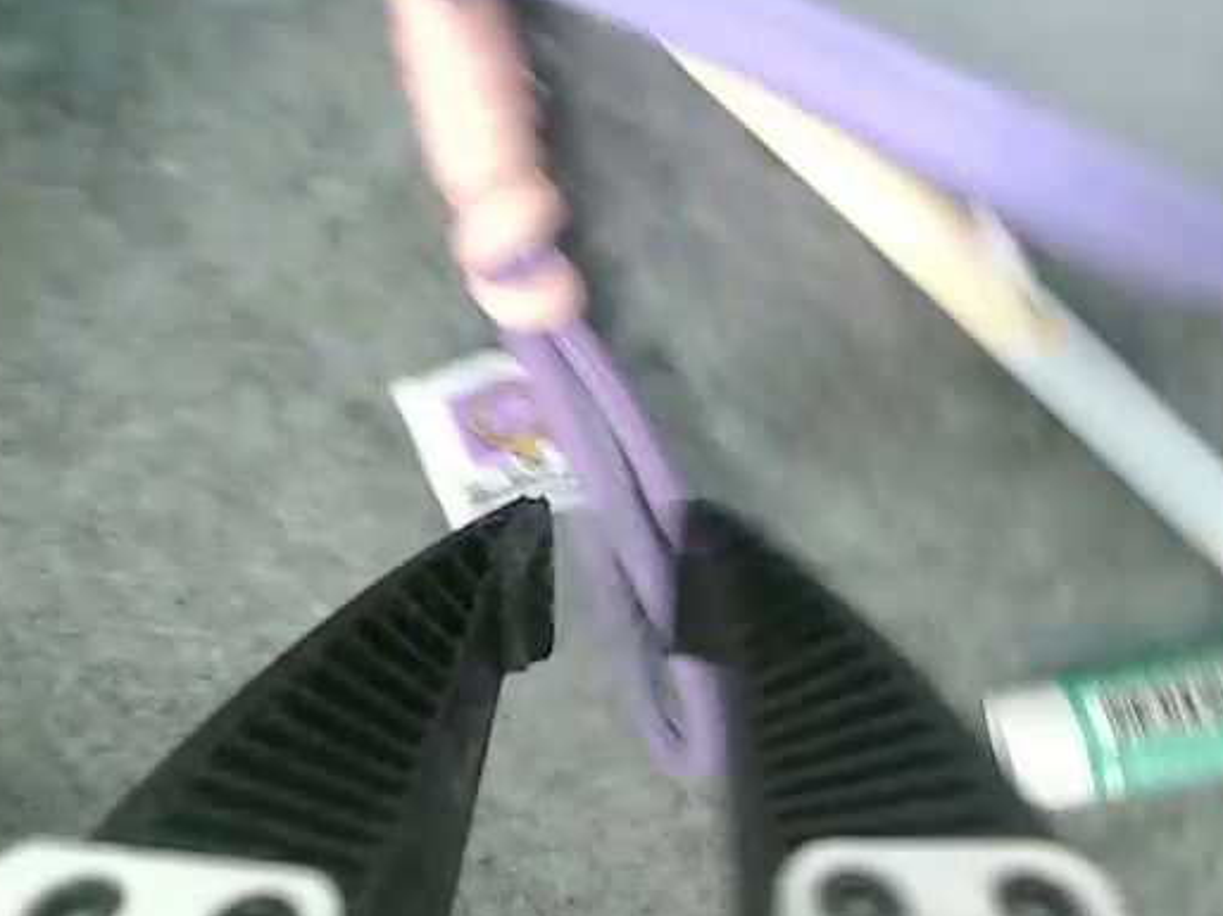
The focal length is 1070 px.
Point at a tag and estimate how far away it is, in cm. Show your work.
Location: (481, 441)
Edges: (423, 470), (539, 420)
Apparent span = √((539 − 423)² + (470 − 420)²) = 126 px
Physical span ≈ 2.2 cm
Depth = focal length × physical span / apparent span = 1070 × 2.2 / 126 = 18.7 cm
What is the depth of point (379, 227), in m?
0.16
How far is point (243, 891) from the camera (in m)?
0.07
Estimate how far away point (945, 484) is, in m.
0.18
